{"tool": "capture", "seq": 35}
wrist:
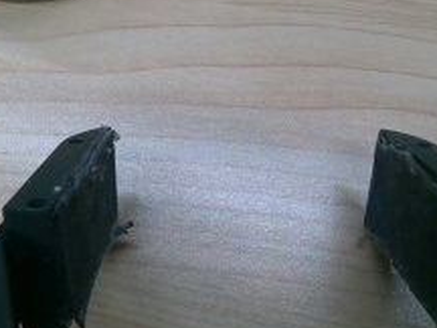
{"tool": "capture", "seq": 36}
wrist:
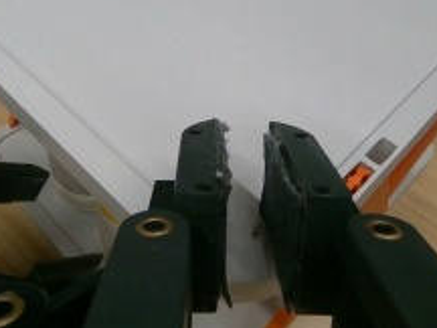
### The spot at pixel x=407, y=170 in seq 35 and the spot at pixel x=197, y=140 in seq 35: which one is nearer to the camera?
The spot at pixel x=407, y=170 in seq 35

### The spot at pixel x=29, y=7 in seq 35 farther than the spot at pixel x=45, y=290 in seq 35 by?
7.1 centimetres

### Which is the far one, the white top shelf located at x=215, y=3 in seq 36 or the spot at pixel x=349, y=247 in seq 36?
The white top shelf located at x=215, y=3 in seq 36

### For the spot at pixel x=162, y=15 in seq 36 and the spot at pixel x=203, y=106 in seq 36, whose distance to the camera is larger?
The spot at pixel x=162, y=15 in seq 36

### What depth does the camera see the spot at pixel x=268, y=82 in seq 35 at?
12.6 centimetres

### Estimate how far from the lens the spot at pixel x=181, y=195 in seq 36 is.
7.4 centimetres

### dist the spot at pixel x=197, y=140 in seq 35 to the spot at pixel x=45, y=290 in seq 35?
6.0 centimetres

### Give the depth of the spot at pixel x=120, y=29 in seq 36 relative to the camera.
15.0 centimetres

